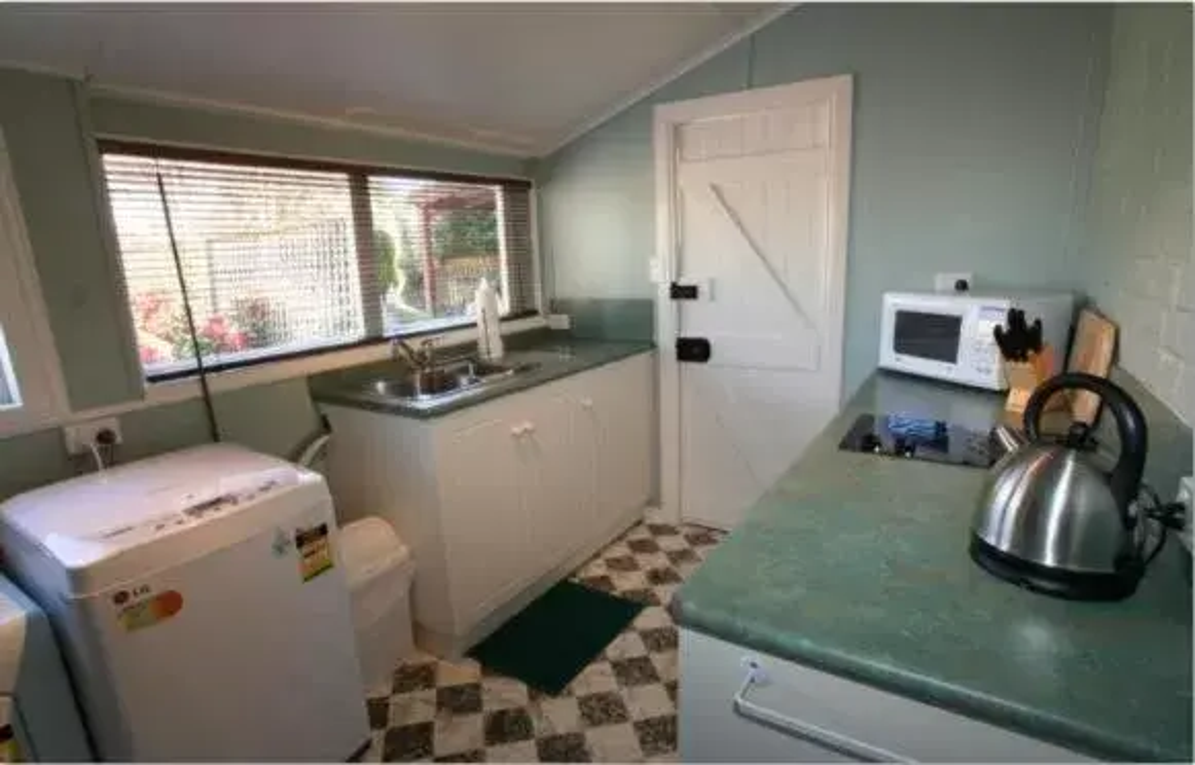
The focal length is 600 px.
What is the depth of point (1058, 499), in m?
0.814
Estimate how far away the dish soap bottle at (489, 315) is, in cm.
260.4
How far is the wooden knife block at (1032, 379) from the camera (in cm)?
172.6
